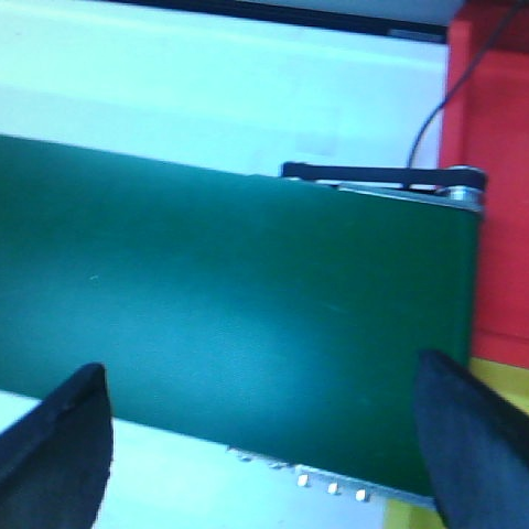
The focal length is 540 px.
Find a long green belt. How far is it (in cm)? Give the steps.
Pixel: (256, 311)
Edge pixels: (155, 426), (199, 168)
Size in the image = √((199 − 155)² + (426 − 168)²) = 262 px
Physical size ≈ 14.2 cm
Distance = focal length × physical size / size in the image = 540 × 14.2 / 262 = 29.3 cm
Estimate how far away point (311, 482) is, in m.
0.260
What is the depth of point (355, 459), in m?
0.260
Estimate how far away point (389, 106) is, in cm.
39.6
